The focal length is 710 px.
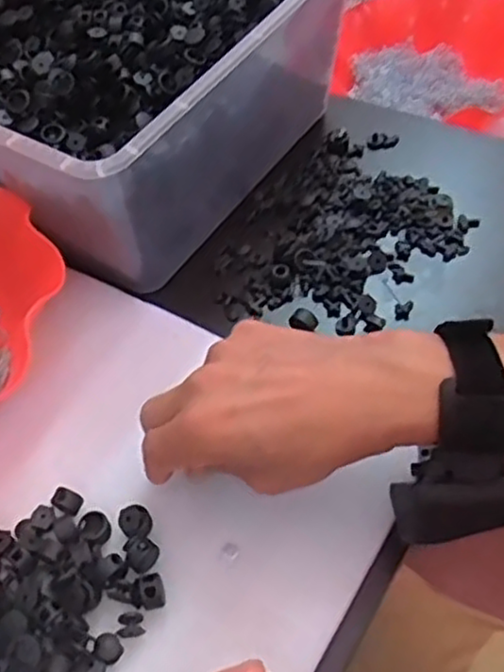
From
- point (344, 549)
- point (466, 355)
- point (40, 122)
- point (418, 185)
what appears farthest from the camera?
point (418, 185)

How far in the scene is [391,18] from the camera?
77.7 cm

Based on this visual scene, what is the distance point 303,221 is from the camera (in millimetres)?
527

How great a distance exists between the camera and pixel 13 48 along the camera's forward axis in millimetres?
550

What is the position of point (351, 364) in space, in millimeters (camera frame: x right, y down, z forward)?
(46, 13, 337)

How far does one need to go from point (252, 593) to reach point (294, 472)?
8.0 centimetres

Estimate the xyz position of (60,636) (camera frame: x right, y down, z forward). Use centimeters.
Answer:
(-9.6, 15.0, 35.1)

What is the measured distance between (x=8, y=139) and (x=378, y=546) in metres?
0.302

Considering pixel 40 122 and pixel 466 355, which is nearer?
pixel 466 355

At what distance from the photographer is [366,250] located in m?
0.505

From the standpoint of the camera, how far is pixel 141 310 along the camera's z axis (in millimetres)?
487

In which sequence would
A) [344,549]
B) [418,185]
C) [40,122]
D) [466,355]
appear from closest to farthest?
[466,355] → [344,549] → [40,122] → [418,185]

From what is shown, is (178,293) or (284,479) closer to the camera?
(284,479)

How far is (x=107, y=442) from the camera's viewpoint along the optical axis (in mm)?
425

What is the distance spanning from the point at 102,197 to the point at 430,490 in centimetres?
23.8

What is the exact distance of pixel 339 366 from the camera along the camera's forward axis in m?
0.339

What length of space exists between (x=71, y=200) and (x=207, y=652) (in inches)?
10.50

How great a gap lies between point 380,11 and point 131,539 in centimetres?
63.3

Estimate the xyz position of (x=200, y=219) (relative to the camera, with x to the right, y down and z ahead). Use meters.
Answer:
(-0.037, -0.084, 0.511)

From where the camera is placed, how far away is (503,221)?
511 mm

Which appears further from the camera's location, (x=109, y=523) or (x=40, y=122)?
(x=40, y=122)

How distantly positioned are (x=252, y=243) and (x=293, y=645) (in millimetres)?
275

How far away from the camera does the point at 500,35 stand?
29.73 inches
